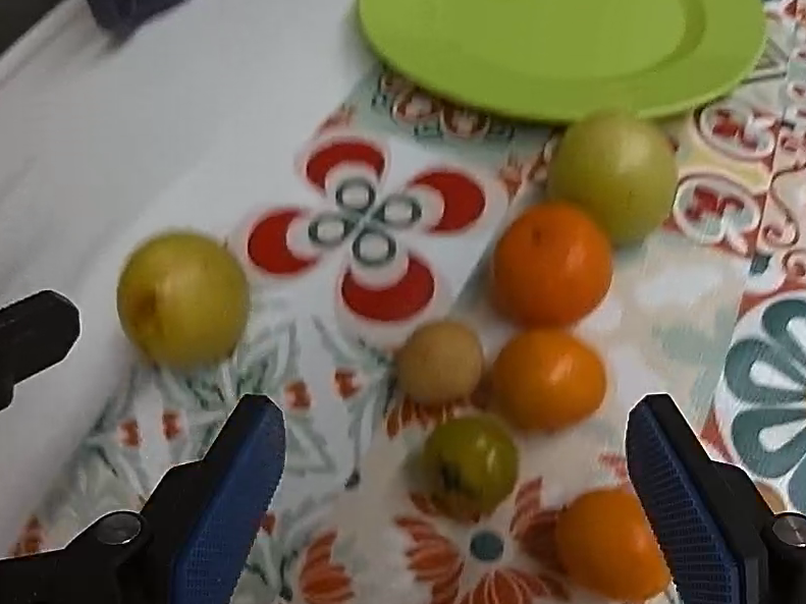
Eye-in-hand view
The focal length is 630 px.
The width of the tan round fruit located at (437, 362) is 2.9 centimetres.
The scene depth at the large green fruit located at (612, 164) is 21.3 centimetres.
